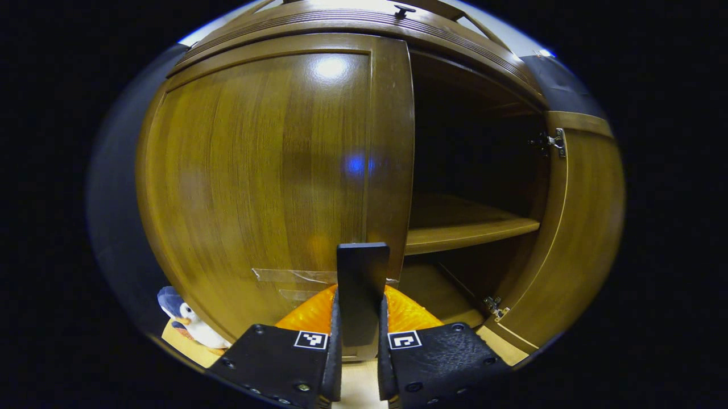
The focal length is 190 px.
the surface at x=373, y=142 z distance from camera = 0.115 metres
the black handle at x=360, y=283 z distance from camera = 0.105 metres
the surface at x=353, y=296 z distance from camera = 0.108 metres
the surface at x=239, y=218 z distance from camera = 0.113 metres
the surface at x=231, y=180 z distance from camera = 0.104 metres
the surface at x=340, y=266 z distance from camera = 0.099 metres
